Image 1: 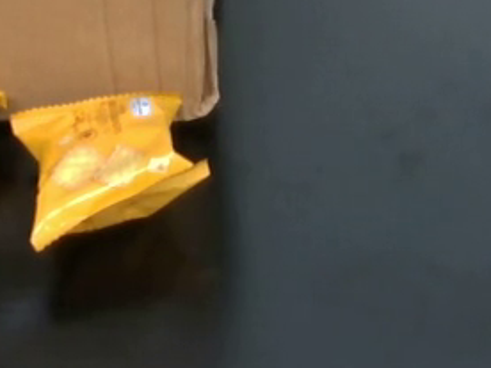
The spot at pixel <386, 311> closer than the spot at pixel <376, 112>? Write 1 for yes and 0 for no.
1

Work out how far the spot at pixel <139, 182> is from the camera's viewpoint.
16.8 inches

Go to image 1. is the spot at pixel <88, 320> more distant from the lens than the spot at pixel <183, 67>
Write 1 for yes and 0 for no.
0

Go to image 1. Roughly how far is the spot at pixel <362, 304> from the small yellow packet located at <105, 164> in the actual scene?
4.6 inches

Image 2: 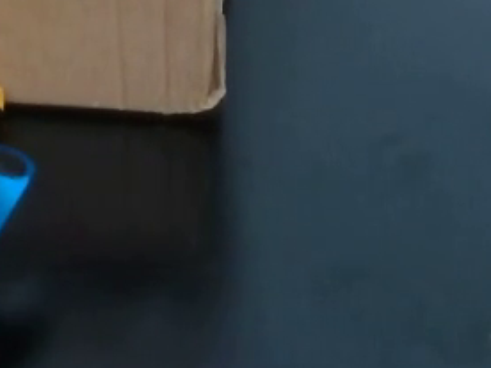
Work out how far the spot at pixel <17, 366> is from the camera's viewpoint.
15.1 inches

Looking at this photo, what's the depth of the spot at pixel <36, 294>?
16.1 inches

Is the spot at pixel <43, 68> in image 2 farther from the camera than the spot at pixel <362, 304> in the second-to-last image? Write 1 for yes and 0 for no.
1

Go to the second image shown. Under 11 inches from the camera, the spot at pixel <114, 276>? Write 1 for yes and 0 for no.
0

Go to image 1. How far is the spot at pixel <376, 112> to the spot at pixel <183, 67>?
3.8 inches

